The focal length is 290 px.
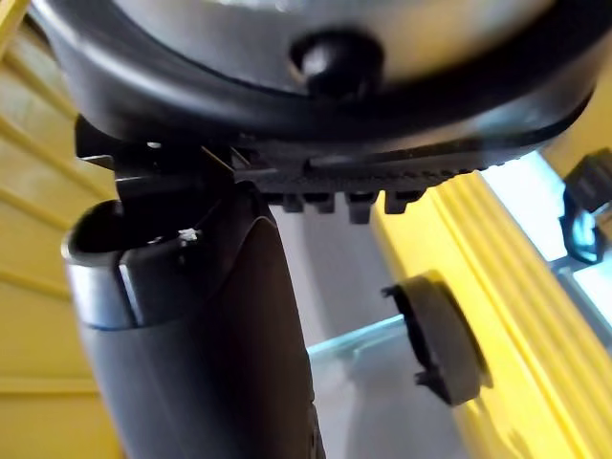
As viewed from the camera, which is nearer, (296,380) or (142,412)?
(142,412)

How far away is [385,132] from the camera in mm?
60

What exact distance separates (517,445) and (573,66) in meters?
0.24

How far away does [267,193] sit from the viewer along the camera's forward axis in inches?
3.20

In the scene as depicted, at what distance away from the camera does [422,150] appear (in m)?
0.07

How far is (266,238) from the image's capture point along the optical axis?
0.07 meters

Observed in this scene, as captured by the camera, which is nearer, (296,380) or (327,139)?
(327,139)

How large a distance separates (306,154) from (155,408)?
0.200 ft

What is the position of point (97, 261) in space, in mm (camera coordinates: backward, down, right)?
(-51, 5, -38)

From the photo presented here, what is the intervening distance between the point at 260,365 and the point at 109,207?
0.162 ft

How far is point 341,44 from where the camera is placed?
0.05 metres

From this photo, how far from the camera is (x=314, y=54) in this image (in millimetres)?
51

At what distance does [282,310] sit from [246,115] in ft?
0.16

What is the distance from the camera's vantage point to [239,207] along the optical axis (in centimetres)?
6.5

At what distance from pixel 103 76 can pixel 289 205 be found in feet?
0.17

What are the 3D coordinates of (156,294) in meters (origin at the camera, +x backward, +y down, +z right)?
(-0.052, 0.011, -0.028)

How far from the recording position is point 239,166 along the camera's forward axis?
7.0 cm

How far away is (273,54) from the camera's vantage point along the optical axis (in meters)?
0.05

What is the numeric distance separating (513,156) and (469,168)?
0.01 m

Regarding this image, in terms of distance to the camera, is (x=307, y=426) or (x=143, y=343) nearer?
(x=143, y=343)

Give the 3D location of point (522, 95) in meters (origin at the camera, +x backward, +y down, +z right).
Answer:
(-0.058, -0.028, 0.042)
